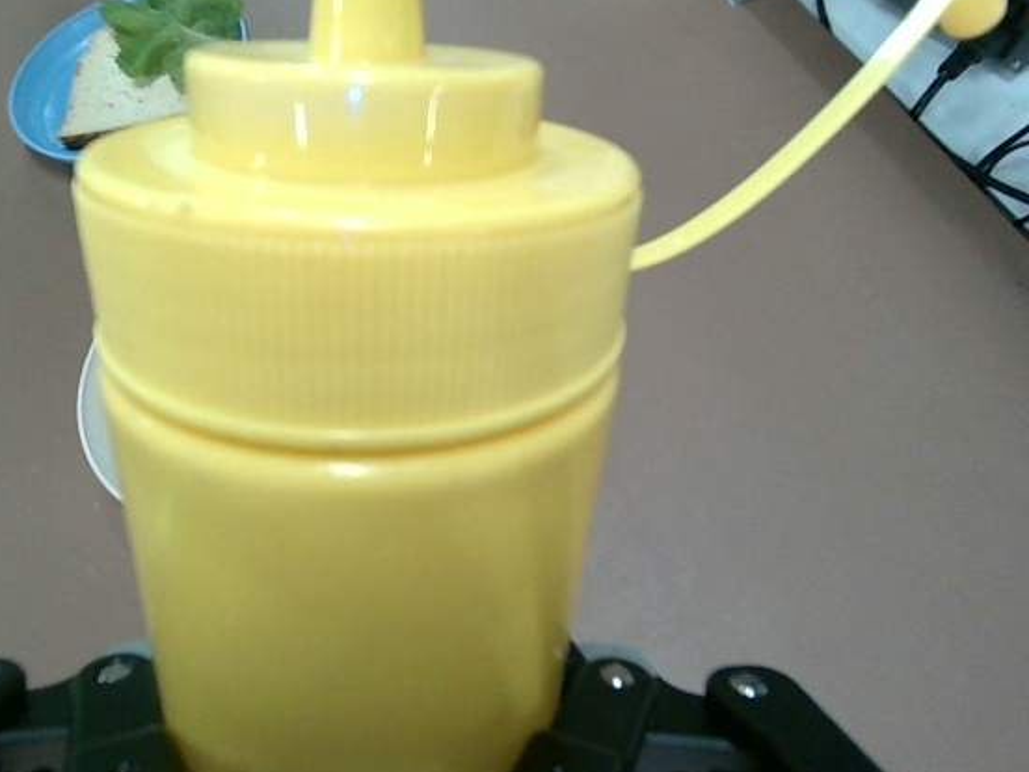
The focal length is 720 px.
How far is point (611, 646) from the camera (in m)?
0.343
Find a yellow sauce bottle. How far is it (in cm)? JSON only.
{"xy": [356, 268], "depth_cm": 6.1}
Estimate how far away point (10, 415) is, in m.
0.455
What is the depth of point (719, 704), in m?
0.101
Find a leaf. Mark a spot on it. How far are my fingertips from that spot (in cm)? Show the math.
Where the fingertips would meet: pixel (390, 603), depth ≈ 16.4 cm
Leaf: pixel (183, 12), depth ≈ 57.0 cm
Ahead = object depth − fingertip depth = 57.0 − 16.4 = 40.6 cm
Right of the fingertips ≈ -19.2 cm
Down from the fingertips ≈ -32.2 cm
Straight-line distance = √(ahead² + right² + down²) = √(40.6² + (-19.2)² + (-32.2)²) = 55.3 cm
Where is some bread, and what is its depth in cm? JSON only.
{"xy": [108, 101], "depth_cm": 56.2}
